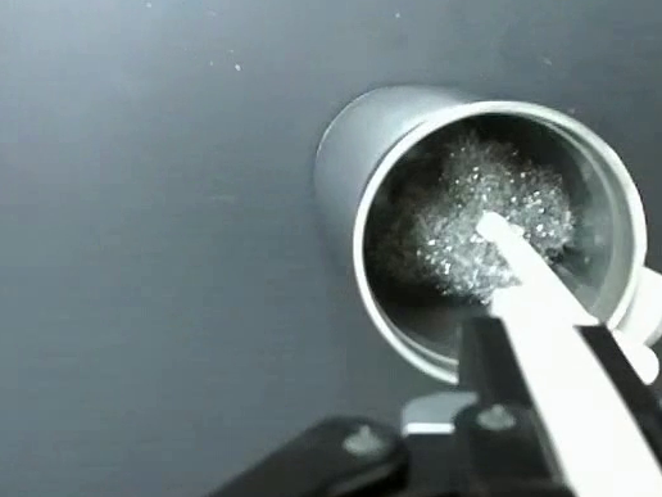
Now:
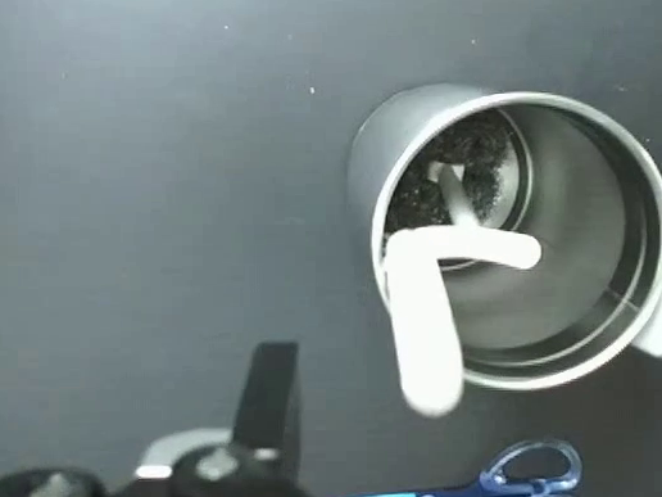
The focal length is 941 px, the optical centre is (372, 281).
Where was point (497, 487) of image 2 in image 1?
hidden
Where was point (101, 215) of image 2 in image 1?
[27, 199]
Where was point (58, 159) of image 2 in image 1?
out of view
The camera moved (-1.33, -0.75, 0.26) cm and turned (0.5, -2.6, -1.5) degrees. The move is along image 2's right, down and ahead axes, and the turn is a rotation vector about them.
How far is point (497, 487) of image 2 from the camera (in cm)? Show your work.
In image 1: hidden, so can't triangulate
Estimated depth ≈ 51.9 cm
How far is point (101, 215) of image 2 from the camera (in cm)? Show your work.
In image 1: (27, 199)
Lens distortion: small
Without the rotation = (27, 199) rotated by (-0.5, 2.6, 1.5) degrees = (77, 200)
Parallax in x = 77 - 101 = -24 px
Pixels from centre = 77 - 372 = -295 px
Depth = (focal length · move right - pixels from centre · move ahead) / parallax = (941 · (-1.33) - (-295) · 0.26) / (-24) = (-1251.53 - (-76.7)) / (-24) = -1174.83 / (-24) = 49.0 cm
